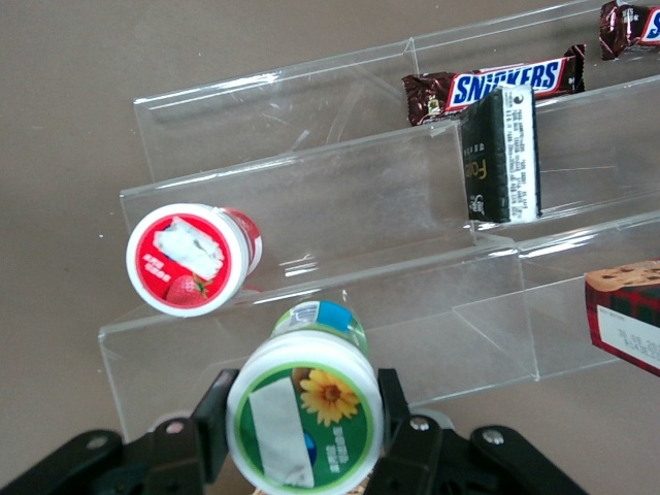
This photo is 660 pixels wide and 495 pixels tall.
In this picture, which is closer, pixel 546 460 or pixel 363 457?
pixel 546 460

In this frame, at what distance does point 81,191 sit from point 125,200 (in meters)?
0.12

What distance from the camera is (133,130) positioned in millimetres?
346

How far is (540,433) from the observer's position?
38.0 centimetres

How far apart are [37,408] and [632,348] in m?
0.46

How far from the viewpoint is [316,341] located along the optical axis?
135 mm

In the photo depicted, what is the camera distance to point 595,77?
1.138 feet

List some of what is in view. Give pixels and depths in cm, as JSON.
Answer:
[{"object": "green gum", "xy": [305, 415], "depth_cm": 12.9}]

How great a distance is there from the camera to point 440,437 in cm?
10.0

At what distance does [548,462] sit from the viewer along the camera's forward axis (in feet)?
0.29

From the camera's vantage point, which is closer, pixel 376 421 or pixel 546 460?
pixel 546 460

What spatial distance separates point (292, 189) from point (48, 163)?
23.8 cm

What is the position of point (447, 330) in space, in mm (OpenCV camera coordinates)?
(62, 46, 220)

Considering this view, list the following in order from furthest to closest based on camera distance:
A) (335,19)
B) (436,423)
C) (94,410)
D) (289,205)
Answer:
(94,410)
(335,19)
(289,205)
(436,423)

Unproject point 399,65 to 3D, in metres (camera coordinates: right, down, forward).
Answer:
(0.057, -0.161, 0.348)

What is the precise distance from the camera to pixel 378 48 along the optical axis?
1.137ft

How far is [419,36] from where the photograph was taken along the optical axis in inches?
13.65

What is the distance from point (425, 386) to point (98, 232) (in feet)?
1.01
